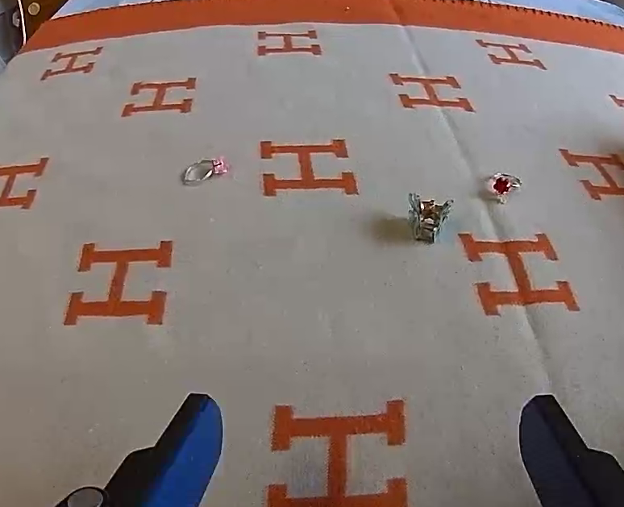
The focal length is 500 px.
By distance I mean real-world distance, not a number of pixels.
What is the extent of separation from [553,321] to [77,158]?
0.855 ft

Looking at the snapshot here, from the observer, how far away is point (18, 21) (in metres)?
0.95

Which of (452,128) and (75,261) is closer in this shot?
(75,261)

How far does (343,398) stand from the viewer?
0.554 feet

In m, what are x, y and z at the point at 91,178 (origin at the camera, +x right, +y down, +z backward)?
(-0.120, -0.041, -0.249)

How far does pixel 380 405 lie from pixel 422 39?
29.8 centimetres

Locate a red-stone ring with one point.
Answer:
(504, 185)

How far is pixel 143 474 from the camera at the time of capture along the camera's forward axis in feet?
0.28

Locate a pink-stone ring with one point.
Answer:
(205,169)

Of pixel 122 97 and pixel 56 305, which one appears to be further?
pixel 122 97

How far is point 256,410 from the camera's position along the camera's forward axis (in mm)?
166

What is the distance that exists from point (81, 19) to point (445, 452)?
1.558 ft

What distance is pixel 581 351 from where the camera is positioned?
17.8 centimetres

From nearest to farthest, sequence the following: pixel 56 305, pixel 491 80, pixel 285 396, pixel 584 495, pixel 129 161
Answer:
pixel 584 495, pixel 285 396, pixel 56 305, pixel 129 161, pixel 491 80

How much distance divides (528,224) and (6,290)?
0.826 feet

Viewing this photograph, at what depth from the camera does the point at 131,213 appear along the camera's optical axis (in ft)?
0.76

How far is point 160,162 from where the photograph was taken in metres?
0.26

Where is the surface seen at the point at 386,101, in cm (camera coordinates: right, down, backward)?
(4.4, -9.3, -29.3)

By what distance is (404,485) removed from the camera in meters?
0.15
